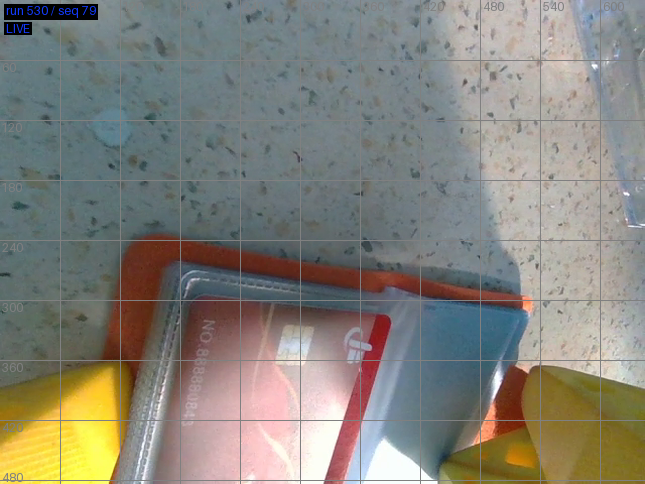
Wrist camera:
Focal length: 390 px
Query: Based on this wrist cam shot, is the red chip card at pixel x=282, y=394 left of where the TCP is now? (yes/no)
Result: yes
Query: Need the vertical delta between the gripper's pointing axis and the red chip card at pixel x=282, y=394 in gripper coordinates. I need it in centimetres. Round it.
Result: down 1
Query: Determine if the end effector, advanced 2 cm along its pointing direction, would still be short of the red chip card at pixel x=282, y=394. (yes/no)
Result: no
